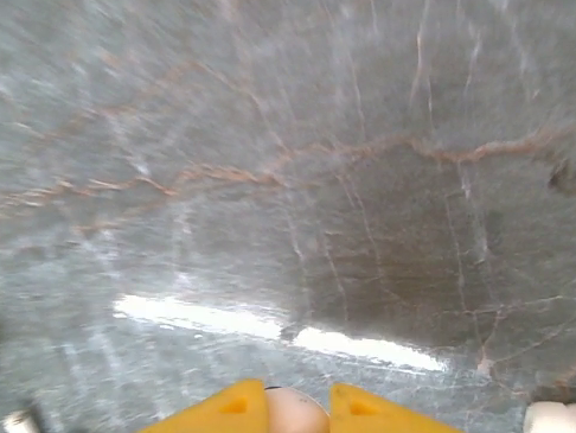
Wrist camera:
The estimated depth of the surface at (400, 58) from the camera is 10.5 cm.
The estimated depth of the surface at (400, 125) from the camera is 10.8 cm.
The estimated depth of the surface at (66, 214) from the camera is 13.5 cm.
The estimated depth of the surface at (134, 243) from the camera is 13.1 cm.
